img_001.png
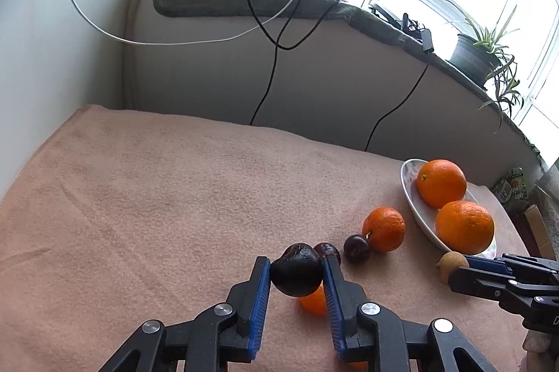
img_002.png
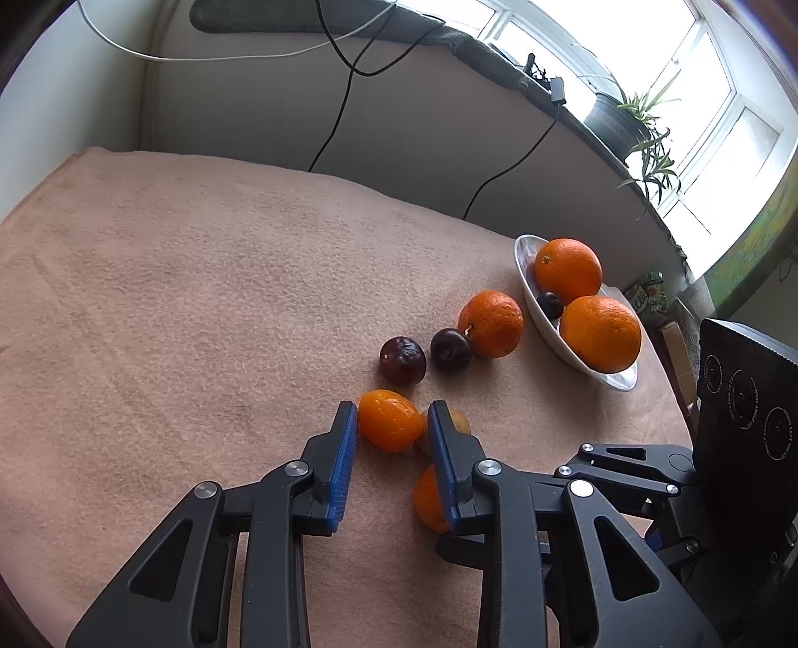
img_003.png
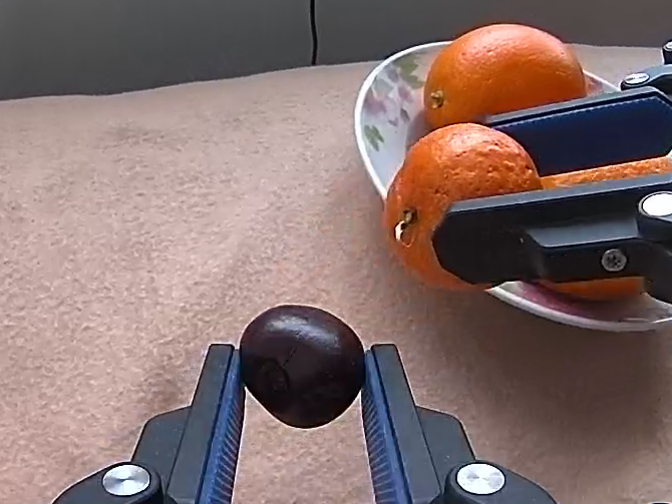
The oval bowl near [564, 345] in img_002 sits 18.8 cm from the camera.
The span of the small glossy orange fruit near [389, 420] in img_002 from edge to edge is 3.0 cm.
